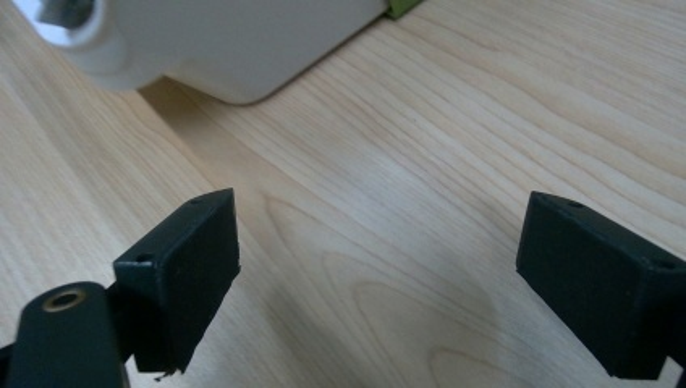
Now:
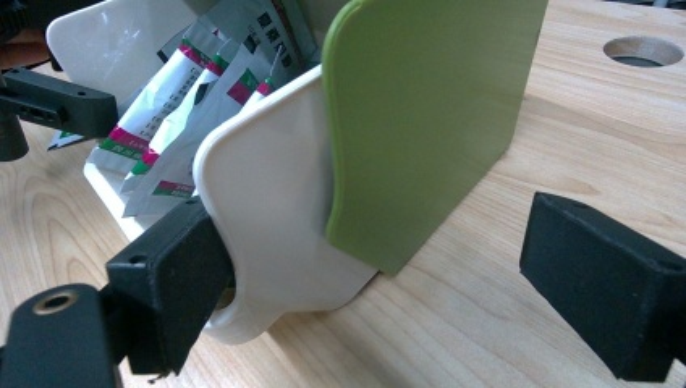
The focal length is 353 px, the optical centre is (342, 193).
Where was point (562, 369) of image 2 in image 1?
[540, 80]
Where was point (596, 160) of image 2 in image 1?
out of view
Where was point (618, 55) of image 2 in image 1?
out of view
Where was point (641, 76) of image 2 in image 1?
out of view
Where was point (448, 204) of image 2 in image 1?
out of view
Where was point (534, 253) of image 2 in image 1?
on the gripper
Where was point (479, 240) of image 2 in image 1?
[477, 0]
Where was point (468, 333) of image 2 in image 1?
[463, 58]
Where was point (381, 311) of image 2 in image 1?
[384, 43]
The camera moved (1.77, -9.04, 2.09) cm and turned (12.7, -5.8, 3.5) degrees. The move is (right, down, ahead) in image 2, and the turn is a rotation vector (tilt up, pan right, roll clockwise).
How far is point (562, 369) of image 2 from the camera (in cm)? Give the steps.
Same point in image 1: (540, 80)
Lens distortion: small
Without the rotation = (540, 80) rotated by (-12.7, 5.8, -3.5) degrees = (573, 145)
Parallax in y = 145 - 369 = -224 px
Pixels from centre = 145 - 193 = -48 px
Depth = (focal length * move down - pixels from centre * move ahead) / parallax = (353 * (-9.04) - (-48) * 2.09) / (-224) = (-3191.12 - (-100.32)) / (-224) = -3090.8 / (-224) = 13.8 cm
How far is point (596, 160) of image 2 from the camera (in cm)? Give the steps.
Same point in image 1: out of view, so can't triangulate
Estimated depth: about 20.2 cm
